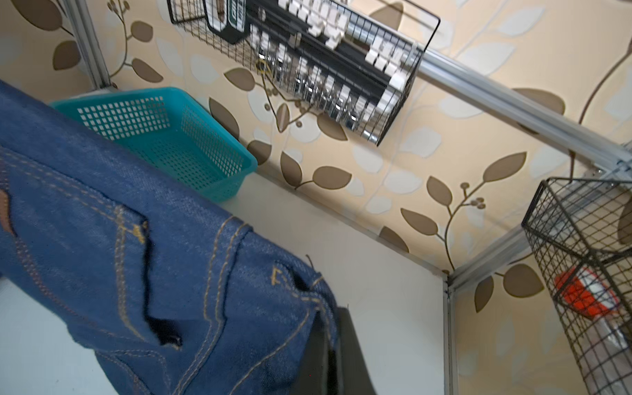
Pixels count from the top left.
Input: Find the distance between the point at column 466, row 199 and the camera.
Output: The camera is 51.0 cm from the point at column 466, row 199.
Input: Find the distance between the point at column 508, row 197 and the camera.
Output: Depth: 46.9 cm.
Input: Report the depth value at the point at column 512, row 16.
Output: Approximately 32.5 cm.
